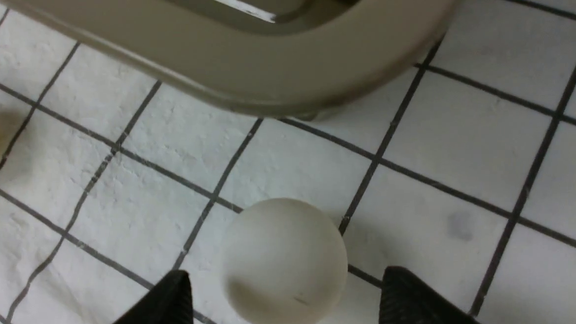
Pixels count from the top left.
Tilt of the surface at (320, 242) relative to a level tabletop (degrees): 41
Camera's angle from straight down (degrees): 22
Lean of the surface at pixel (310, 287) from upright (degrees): 60
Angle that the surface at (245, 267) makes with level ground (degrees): 27
